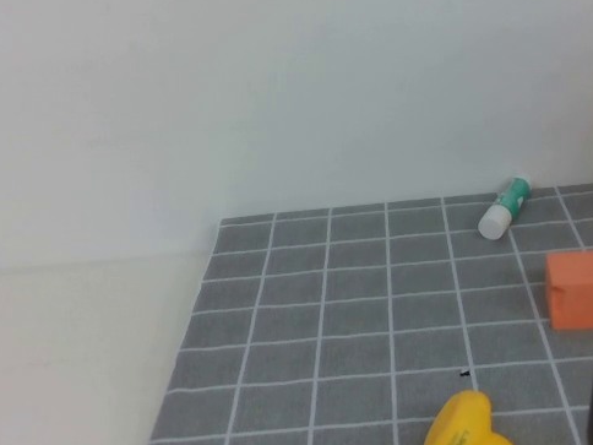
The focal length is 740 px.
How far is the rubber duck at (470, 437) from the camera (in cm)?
37.5
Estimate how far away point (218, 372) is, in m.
0.49
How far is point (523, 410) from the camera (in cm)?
43.0
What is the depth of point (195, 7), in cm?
58.7
